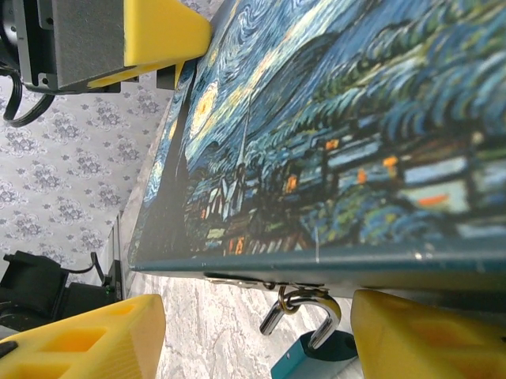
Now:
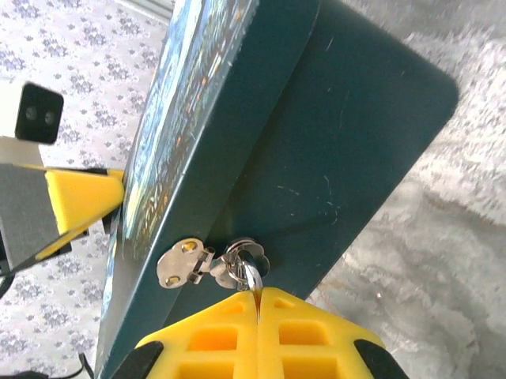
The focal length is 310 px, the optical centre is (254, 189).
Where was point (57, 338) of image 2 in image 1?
[69, 231]
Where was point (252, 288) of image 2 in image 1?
moved
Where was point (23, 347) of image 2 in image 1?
[37, 231]
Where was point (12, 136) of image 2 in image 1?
out of view
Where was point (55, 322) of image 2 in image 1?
[69, 216]
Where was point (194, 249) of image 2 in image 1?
moved
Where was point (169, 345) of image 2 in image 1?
on the gripper
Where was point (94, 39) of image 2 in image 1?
out of view
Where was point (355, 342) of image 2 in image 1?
on the gripper
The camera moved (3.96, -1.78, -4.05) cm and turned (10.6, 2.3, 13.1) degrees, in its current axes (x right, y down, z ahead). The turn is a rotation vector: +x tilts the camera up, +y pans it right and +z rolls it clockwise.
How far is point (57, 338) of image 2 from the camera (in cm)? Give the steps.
Same point in image 1: (69, 231)
Lens distortion: small
Without the rotation = (69, 231) rotated by (-10.6, -2.3, -13.1) degrees = (63, 340)
Shift in x = 63 - 57 = 6 px, too small to triangulate
Estimated depth ≈ 68.2 cm
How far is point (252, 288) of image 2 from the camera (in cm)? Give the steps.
Same point in image 1: it moved, so can't triangulate
Estimated depth ≈ 9.0 cm
